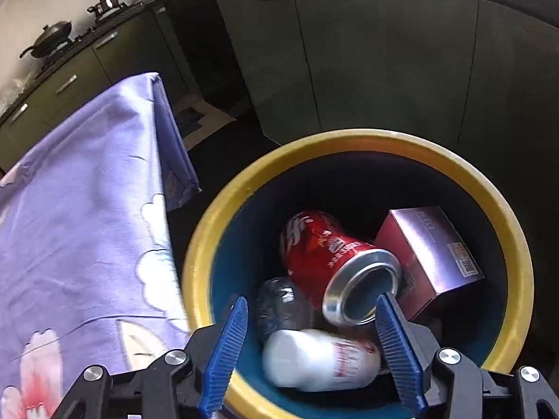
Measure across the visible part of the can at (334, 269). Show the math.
True size ≈ 5.9 cm
Edge pixels: (313, 305), (354, 238)
Size in the image = √((354 − 313)² + (305 − 238)²) = 79 px
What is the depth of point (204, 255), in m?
0.20
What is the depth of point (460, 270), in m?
0.19
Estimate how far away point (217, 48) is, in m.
0.92
